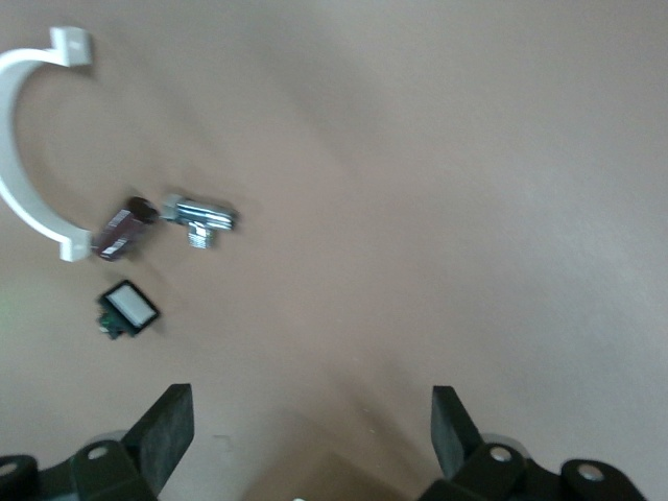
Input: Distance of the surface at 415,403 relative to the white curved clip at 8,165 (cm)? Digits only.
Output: 43.5
